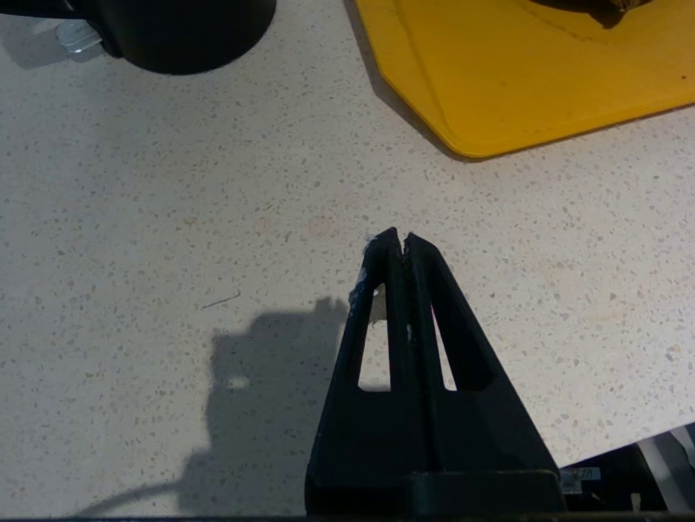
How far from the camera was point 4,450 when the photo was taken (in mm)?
278

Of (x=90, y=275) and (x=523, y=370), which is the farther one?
(x=90, y=275)

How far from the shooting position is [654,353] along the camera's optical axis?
28.2 cm

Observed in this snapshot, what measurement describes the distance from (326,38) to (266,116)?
0.272 ft

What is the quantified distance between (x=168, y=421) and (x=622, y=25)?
1.417 ft

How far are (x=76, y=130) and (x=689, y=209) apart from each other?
438 millimetres

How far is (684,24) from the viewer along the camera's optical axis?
35.9cm

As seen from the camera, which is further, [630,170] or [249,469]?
[630,170]

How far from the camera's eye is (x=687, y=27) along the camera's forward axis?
14.10 inches

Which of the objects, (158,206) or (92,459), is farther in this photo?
(158,206)

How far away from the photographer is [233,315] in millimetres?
302

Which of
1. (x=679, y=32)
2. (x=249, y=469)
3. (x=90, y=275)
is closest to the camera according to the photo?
(x=249, y=469)

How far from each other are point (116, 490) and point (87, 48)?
0.32 meters

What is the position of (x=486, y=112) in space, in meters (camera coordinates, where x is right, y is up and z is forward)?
(0.102, 0.108, 0.340)

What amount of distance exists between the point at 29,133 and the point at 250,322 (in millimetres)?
225

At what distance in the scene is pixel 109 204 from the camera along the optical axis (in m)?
0.33

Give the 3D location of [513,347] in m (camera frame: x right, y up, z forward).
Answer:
(0.103, -0.053, 0.287)

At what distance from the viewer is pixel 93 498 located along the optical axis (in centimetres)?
26.8

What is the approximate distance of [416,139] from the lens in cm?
33.8

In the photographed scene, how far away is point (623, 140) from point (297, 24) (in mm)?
262

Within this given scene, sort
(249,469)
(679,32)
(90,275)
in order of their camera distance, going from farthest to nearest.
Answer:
(679,32) > (90,275) > (249,469)

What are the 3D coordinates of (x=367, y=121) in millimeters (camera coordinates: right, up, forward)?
(15, 102, 345)

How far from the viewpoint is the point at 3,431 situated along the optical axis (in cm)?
28.2
